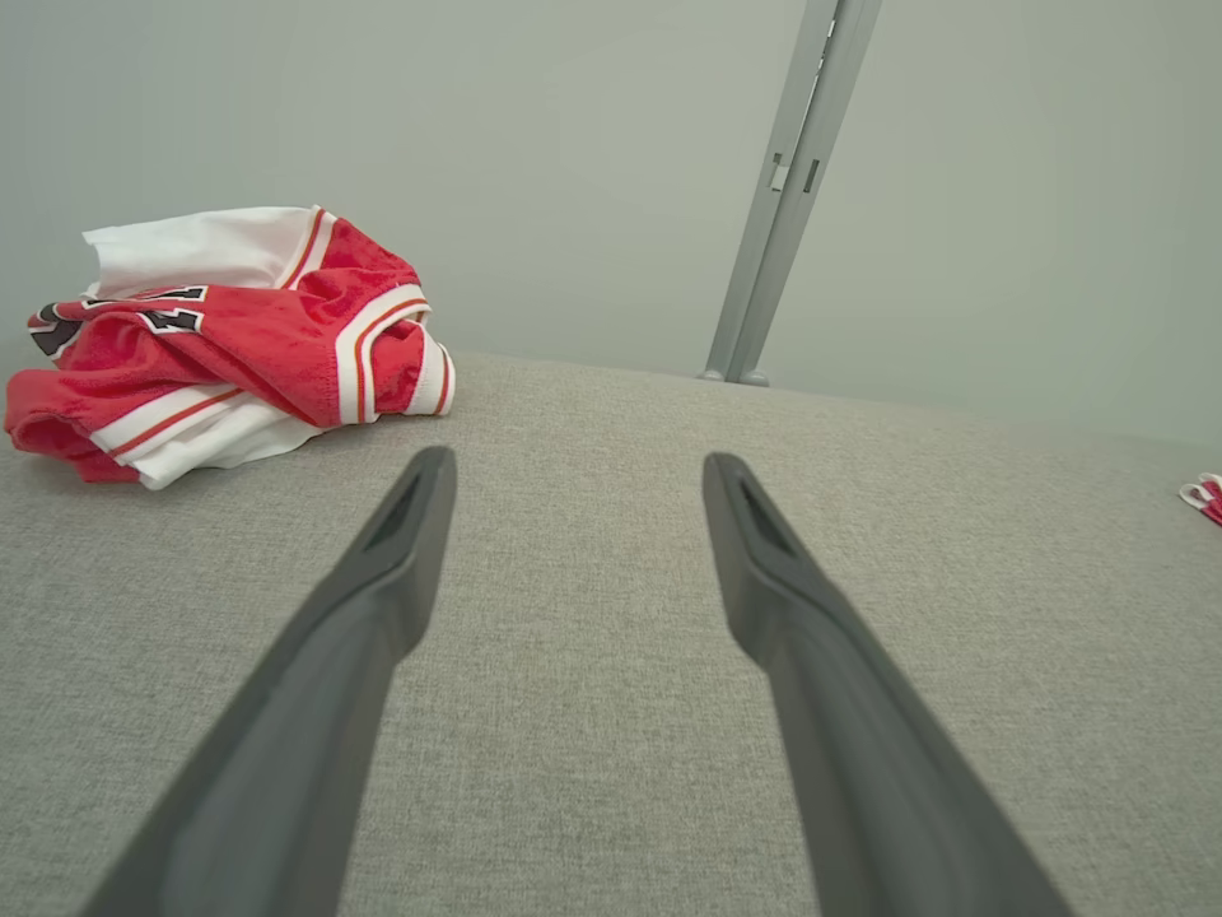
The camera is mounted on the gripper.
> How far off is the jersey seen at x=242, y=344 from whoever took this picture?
It's roughly 26.2 centimeters from the lens.
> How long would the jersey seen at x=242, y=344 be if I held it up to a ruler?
It's about 19.6 centimeters long.
